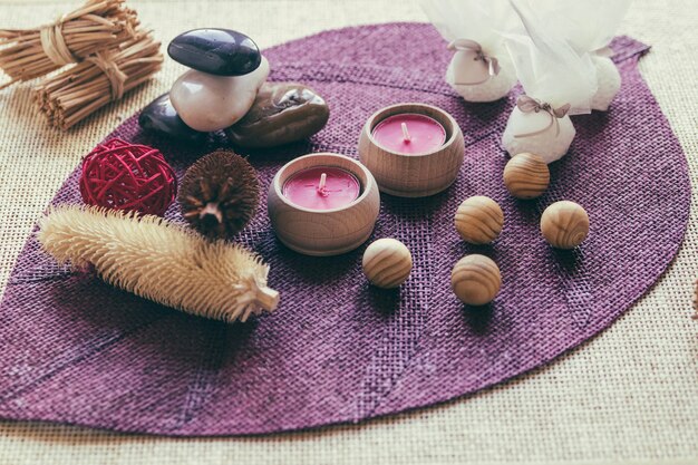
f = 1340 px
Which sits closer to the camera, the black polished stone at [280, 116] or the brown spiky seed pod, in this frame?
The brown spiky seed pod
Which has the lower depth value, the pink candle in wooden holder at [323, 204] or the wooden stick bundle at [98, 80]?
The pink candle in wooden holder
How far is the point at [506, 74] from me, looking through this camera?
About 0.760 meters
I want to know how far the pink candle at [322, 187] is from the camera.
About 0.665 meters
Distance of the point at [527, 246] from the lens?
About 0.674 meters
